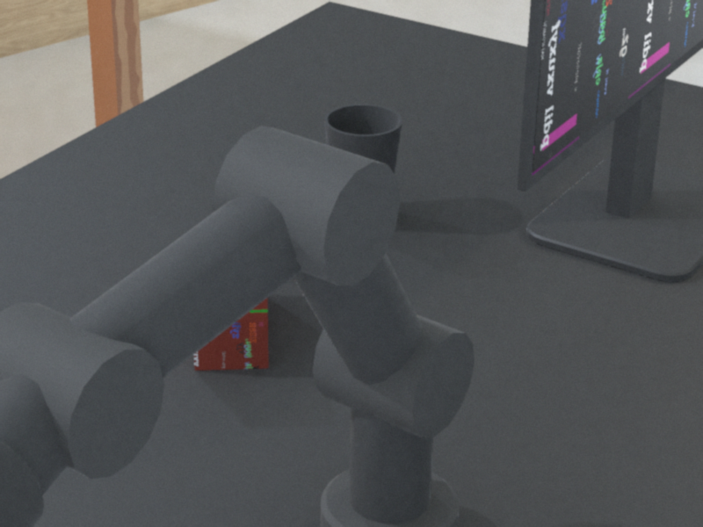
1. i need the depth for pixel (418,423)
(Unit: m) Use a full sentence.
In camera coordinates, pixel (418,423) has a depth of 1.08 meters.
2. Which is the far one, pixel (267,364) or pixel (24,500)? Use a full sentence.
Between pixel (267,364) and pixel (24,500), the one lying at greater depth is pixel (267,364).
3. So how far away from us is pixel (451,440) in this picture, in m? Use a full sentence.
Pixel (451,440) appears at a camera distance of 1.29 meters.
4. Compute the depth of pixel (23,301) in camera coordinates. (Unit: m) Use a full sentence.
From the lens, pixel (23,301) is about 1.47 meters away.
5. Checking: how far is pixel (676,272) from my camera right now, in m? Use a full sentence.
The distance between the lens and pixel (676,272) is 1.51 meters.
